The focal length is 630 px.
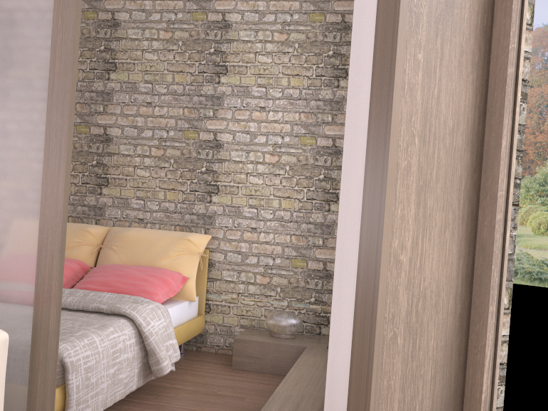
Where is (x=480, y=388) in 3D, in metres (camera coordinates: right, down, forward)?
(0.67, 0.60, 2.05)

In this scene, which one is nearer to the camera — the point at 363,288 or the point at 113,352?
the point at 363,288

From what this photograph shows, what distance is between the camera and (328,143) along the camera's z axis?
5.10 metres

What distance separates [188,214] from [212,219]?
0.69 ft

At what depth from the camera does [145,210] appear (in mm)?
5408

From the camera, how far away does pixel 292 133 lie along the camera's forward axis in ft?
16.9

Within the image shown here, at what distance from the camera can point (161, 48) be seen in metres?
5.40

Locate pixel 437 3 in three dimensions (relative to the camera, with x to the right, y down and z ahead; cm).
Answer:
(52, -64, 202)

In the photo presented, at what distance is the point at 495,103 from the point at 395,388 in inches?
38.6

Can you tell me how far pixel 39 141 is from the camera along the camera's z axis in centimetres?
249

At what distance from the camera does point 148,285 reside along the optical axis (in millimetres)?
4671

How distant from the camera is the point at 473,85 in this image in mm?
2105

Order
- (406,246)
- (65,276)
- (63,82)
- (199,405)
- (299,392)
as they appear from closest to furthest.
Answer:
(406,246)
(63,82)
(299,392)
(199,405)
(65,276)

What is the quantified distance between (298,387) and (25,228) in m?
1.83

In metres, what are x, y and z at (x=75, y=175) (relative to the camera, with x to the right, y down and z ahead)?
(-1.74, -0.26, 5.54)

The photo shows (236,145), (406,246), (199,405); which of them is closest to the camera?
(406,246)

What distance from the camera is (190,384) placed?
14.1 ft

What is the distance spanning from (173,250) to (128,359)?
1.49 metres

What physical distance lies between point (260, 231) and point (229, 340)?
95cm

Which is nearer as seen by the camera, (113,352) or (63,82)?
(63,82)

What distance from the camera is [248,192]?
5.22 metres

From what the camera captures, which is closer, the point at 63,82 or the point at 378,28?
the point at 378,28

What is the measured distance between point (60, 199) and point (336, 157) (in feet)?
9.75
